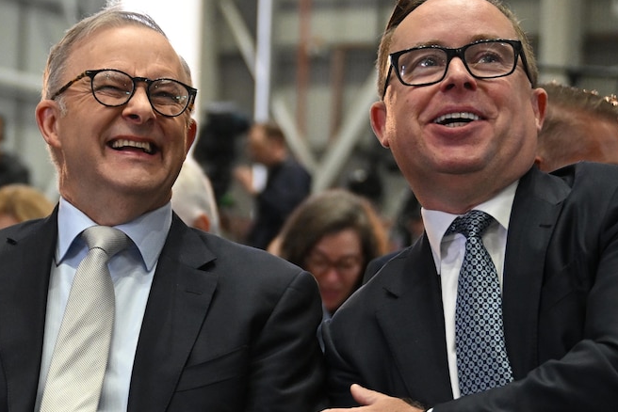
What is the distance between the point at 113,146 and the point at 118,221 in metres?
0.14

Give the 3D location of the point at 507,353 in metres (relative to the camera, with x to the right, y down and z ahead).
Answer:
(0.32, 0.24, 1.65)

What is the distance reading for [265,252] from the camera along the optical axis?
1.89 meters

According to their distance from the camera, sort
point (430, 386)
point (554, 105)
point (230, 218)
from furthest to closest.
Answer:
point (230, 218)
point (554, 105)
point (430, 386)

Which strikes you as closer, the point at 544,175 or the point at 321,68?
the point at 544,175

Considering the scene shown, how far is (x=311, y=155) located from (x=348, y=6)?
5.24ft

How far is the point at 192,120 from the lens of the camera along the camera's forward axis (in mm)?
2016

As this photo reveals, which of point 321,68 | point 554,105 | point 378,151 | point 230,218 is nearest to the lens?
point 554,105

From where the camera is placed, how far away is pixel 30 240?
188cm

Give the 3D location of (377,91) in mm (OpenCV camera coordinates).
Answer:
(136, -228, 2063)

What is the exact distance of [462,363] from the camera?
1685 millimetres

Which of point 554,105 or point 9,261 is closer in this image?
point 9,261

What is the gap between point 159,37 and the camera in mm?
1909

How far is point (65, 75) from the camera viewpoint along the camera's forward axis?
6.22 ft

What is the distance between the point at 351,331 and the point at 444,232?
9.5 inches

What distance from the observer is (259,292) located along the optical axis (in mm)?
1806

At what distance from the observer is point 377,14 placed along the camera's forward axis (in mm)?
10605

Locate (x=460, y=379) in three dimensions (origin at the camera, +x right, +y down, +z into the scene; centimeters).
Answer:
(25, 28, 169)

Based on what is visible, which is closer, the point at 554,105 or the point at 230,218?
the point at 554,105

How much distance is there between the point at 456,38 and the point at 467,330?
1.68ft

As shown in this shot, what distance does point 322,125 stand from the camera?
426 inches

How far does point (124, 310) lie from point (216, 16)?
9.77 metres

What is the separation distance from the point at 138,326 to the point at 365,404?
0.42 m
